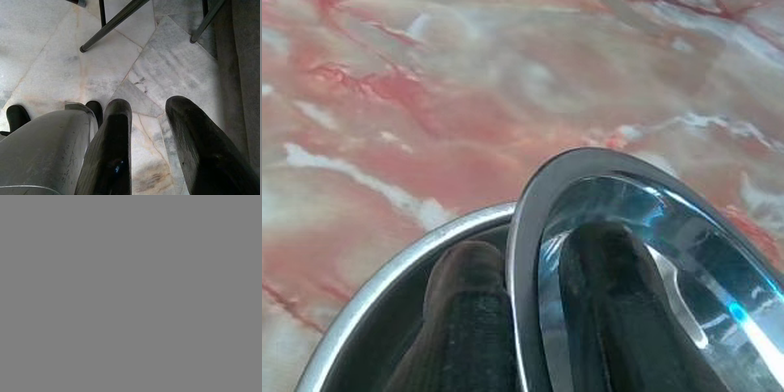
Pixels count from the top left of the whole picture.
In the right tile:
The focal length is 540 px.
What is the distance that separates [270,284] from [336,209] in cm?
4.1

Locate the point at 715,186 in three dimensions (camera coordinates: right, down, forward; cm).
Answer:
(10.2, -0.5, 28.8)

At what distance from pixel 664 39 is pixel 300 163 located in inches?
11.73

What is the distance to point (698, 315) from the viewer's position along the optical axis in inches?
7.12

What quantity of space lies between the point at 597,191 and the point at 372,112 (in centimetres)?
13.8

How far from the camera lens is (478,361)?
6.1 centimetres

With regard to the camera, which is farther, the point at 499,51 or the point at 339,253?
the point at 499,51

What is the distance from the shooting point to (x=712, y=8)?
0.498m

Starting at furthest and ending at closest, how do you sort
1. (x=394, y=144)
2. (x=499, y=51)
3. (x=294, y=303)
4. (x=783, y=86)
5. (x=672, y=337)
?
(x=783, y=86), (x=499, y=51), (x=394, y=144), (x=294, y=303), (x=672, y=337)

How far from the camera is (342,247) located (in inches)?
7.36

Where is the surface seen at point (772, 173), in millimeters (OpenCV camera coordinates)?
(146, -13, 318)

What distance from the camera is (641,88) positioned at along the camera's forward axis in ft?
1.121

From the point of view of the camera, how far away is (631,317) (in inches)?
2.74

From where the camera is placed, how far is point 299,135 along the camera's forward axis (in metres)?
0.220

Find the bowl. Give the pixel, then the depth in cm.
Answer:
(704, 305), 18.1 cm

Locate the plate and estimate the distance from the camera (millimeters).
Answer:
[333, 350], 144 millimeters

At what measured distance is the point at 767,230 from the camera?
0.275 metres

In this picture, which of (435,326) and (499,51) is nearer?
(435,326)

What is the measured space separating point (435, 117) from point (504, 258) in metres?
0.174
